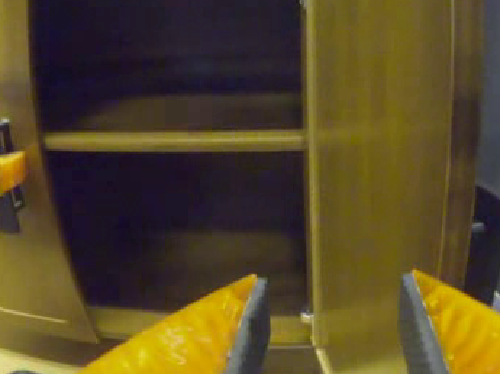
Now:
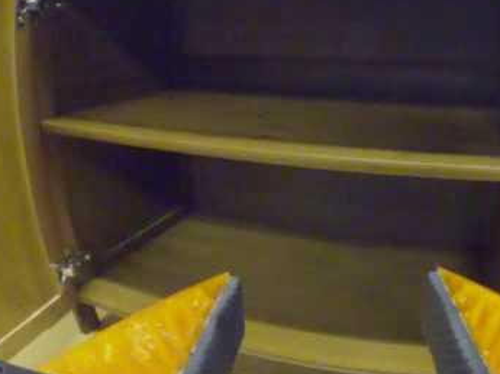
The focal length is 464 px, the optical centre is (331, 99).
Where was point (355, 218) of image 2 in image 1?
[184, 206]
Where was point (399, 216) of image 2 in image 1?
[223, 201]
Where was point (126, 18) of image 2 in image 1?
out of view
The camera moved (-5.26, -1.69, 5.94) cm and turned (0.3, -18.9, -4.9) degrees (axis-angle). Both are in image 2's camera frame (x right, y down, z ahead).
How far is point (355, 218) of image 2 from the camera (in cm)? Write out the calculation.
Same point in image 1: (184, 206)
Lens distortion: too large to triangulate
Depth: about 73.0 cm
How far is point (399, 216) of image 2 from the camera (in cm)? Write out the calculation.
Same point in image 1: (223, 201)
Lens distortion: too large to triangulate
Depth: about 71.2 cm
